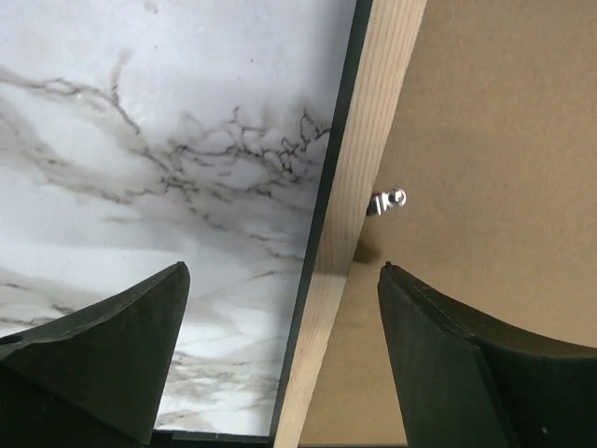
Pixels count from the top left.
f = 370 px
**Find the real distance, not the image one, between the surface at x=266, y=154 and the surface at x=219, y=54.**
As the crow flies, the surface at x=266, y=154 to the surface at x=219, y=54 is 3.8cm.

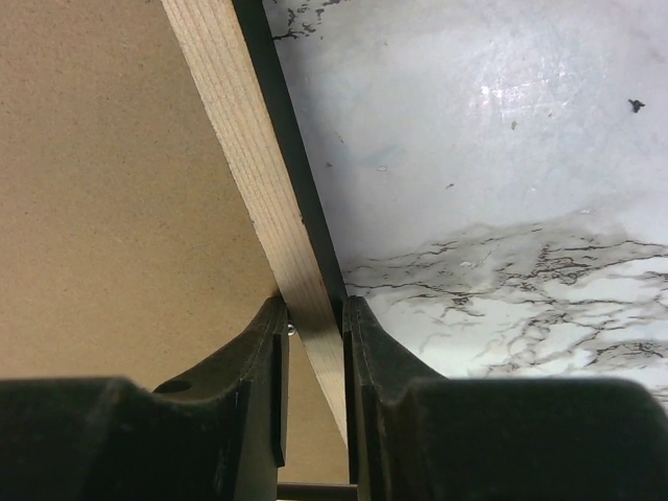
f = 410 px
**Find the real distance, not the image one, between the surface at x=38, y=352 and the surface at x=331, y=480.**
As the crow flies, the surface at x=38, y=352 to the surface at x=331, y=480 is 16.9cm.

